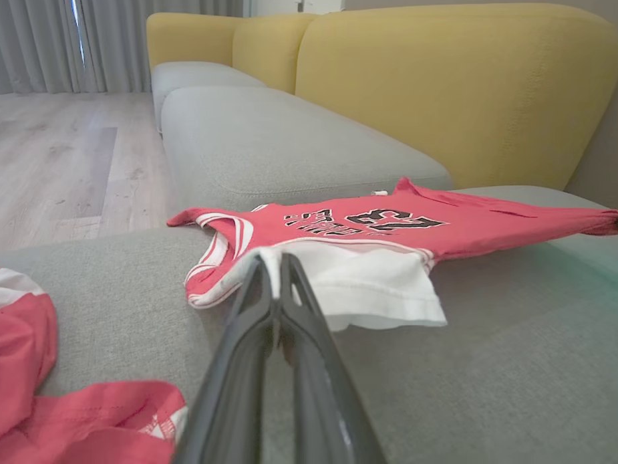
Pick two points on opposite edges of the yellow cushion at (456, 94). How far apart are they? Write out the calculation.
Physical size ≈ 110.3 cm
Edge pixels: (295, 92), (610, 97)
Apparent size = √((610 − 295)² + (97 − 92)²) = 315 px
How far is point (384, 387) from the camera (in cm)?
20.4
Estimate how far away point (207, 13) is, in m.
3.009
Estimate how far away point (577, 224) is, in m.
0.275
